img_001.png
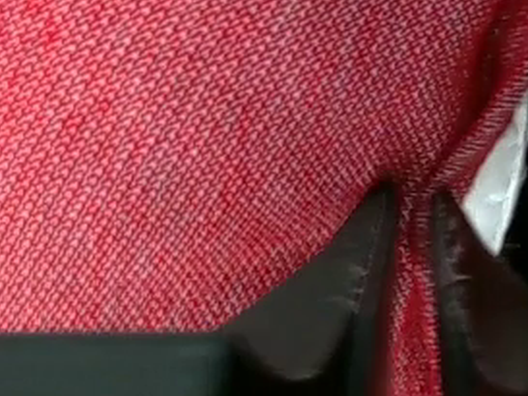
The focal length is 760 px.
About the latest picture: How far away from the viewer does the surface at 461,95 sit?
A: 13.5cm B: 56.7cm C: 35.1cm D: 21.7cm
A
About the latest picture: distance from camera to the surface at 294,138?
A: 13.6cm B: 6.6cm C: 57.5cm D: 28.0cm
A
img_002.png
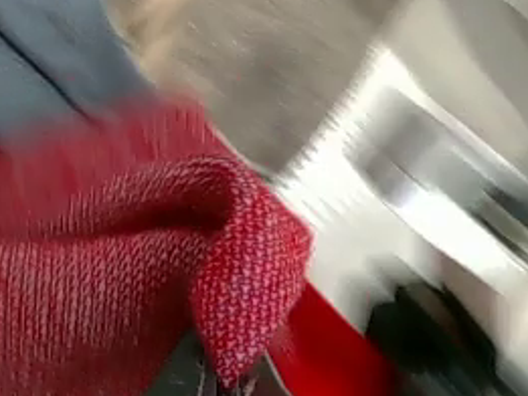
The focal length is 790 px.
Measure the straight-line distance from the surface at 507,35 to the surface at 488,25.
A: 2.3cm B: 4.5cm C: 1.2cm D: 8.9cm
C
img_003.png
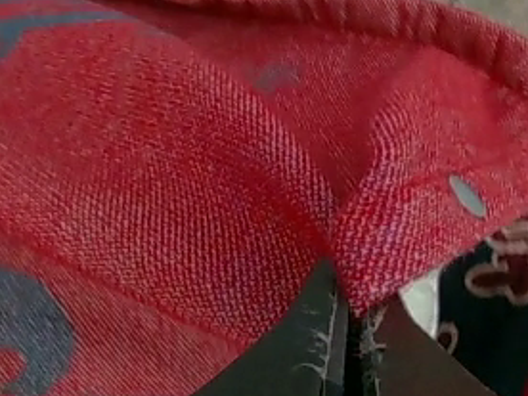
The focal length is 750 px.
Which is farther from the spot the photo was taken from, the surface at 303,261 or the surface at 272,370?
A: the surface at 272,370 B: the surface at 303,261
B
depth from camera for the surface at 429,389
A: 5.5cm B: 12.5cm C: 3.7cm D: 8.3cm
D
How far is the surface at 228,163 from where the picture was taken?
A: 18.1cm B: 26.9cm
A
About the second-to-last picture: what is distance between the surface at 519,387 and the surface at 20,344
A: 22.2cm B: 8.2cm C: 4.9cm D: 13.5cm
D
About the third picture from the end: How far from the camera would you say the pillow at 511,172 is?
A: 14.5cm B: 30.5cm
A
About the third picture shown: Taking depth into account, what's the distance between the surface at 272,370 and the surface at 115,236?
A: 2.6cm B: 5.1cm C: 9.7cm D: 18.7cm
C
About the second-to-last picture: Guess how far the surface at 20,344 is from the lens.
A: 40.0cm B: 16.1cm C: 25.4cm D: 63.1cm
B
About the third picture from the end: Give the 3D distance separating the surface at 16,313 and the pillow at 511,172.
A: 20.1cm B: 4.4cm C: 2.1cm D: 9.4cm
D
